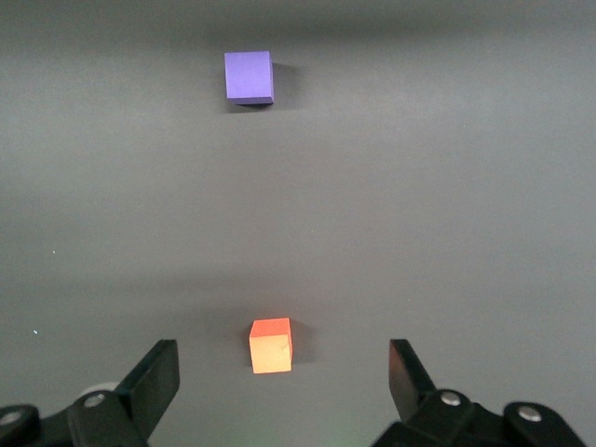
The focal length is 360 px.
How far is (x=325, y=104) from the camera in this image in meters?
0.555

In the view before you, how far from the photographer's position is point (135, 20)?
0.533 metres

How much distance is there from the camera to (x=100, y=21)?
0.534 metres

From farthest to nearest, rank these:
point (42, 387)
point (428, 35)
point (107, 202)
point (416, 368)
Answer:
point (42, 387), point (107, 202), point (428, 35), point (416, 368)

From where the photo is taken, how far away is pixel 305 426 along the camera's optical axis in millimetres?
653

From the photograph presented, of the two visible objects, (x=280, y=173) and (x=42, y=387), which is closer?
(x=280, y=173)

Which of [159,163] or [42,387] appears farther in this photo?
[42,387]

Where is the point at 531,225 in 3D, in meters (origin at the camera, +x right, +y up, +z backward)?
(0.379, -0.002, -0.586)

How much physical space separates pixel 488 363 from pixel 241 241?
18.96 inches

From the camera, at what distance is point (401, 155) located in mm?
568

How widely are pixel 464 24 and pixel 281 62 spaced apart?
0.279m

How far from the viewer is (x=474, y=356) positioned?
0.628 meters

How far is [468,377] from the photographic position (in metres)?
0.635

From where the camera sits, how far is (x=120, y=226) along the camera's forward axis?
0.588 metres

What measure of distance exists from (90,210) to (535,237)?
0.730 m

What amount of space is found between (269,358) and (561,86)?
0.617 metres

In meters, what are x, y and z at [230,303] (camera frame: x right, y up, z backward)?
(-0.119, -0.133, -0.610)

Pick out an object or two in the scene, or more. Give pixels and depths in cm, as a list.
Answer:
- orange block (271, 345): 55.9 cm
- purple block (249, 75): 49.3 cm
